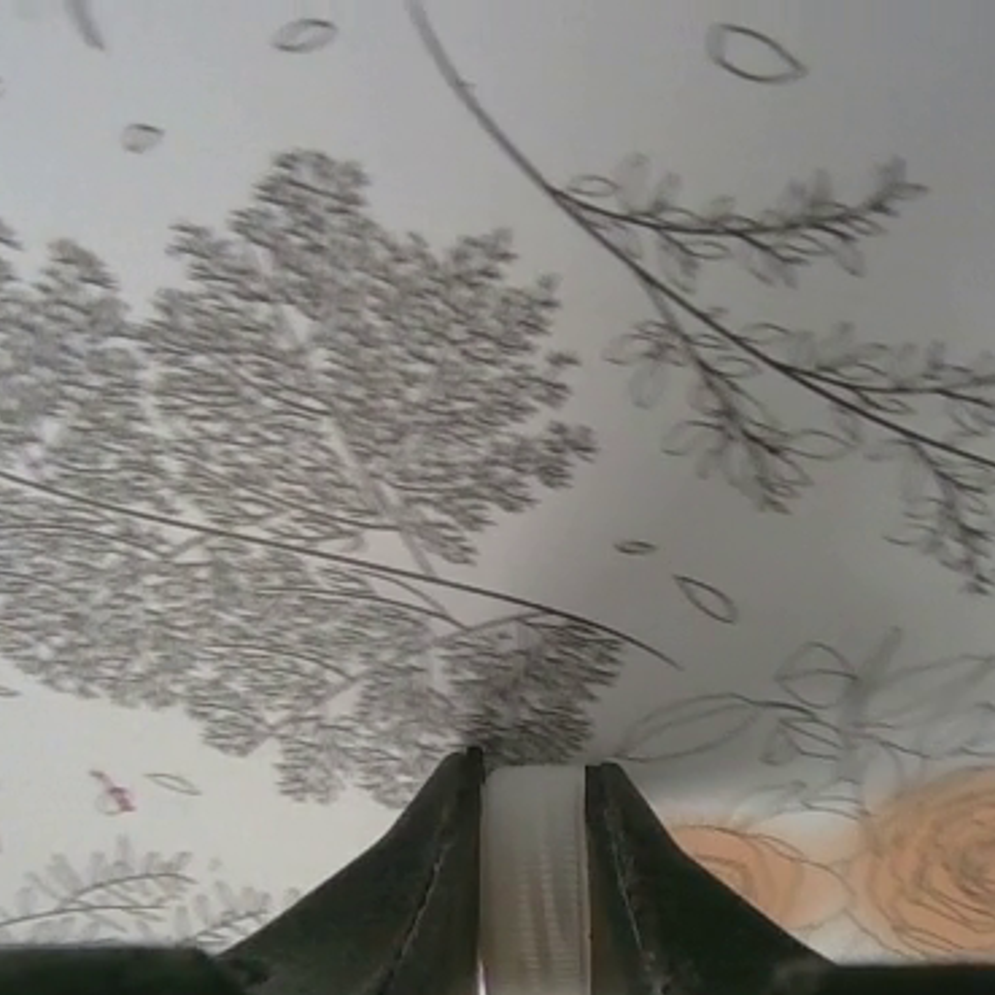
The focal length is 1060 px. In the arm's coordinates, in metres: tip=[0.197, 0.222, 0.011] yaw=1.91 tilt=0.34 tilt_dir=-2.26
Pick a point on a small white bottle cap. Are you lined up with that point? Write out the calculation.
Small white bottle cap: at (537, 891)
Spot straight below the gripper: (534, 779)
Error right in the picture ~ 0.004 m
Error up in the picture ~ -0.007 m
Picture right, in the arm's axes = (cos(yaw), sin(yaw)) = (cos(1.91), sin(1.91)) = (-0.333, 0.943)
Picture up, in the arm's axes = (-sin(yaw), cos(yaw)) = (-0.943, -0.333)
Move = error right * picture right + error up * picture up = 0.004 * (-0.333, 0.943) + (-0.007) * (-0.943, -0.333) = (0.005, 0.006) m
Goal = tip + move = (0.197, 0.222) + (0.005, 0.006) = (0.202, 0.228) m
Length of the move = sqrt(0.005**2 + 0.006**2) = 0.008 m
Lined up (within 0.02 m)? 0.008 < 0.02, so yes
